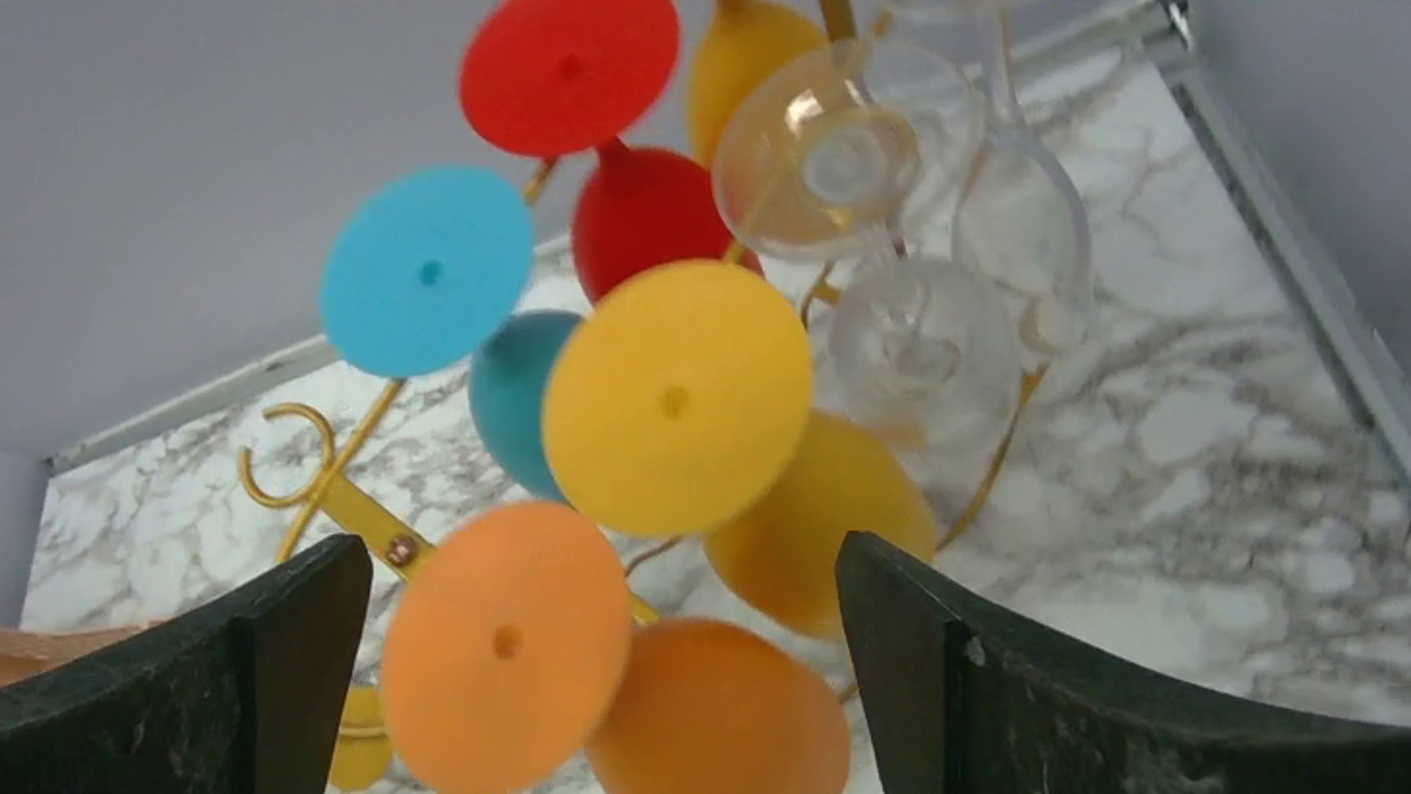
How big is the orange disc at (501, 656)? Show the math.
Actual size ≈ 7.3 cm
Opposite edges: (420, 779), (590, 523)
Apparent size = √((590 - 420)² + (779 - 523)²) = 307 px
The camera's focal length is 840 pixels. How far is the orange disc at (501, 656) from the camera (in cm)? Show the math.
Depth = focal length · actual size / apparent size = 840 · 7.3 / 307 = 20.0 cm
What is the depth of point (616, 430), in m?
0.218
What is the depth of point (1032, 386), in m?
0.498
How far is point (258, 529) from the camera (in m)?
0.752
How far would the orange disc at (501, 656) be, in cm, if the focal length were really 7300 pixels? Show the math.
Depth = focal length · actual size / apparent size = 7300 · 7.3 / 307 = 173.6 cm
